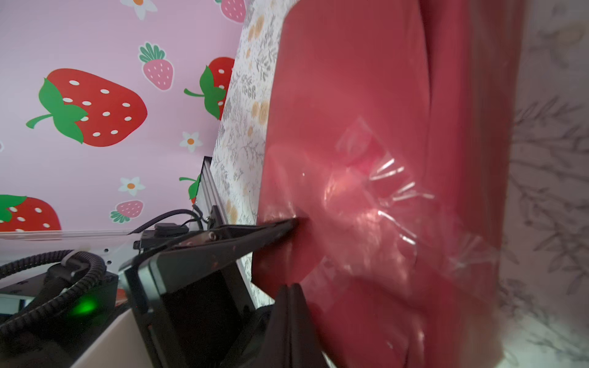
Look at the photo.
> Please estimate how far pixel [279, 36] lies from pixel [73, 314]. I need it in mm.
Roughly 392 mm
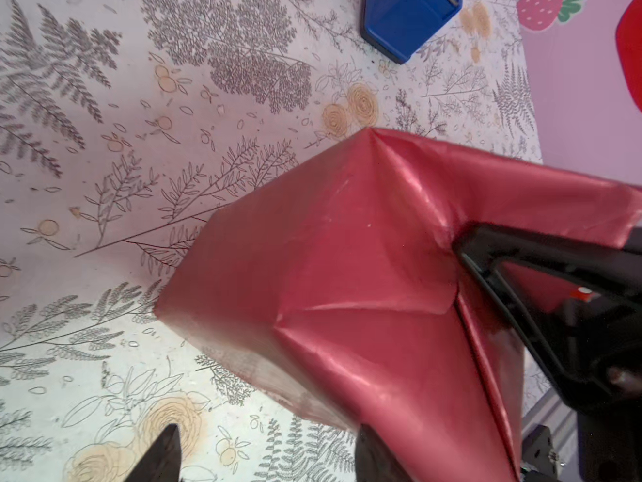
> Please estimate how far pixel [54, 159] lies from pixel [135, 422]. I need it in mm.
Roughly 143 mm
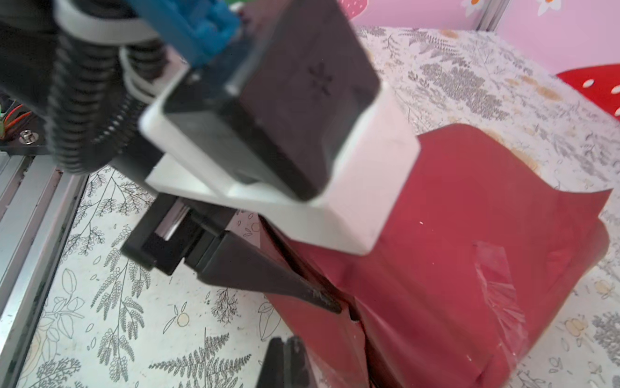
> Please estimate how far pixel [163, 245] lies from pixel [202, 207]. I need it in mm.
Roughly 21 mm
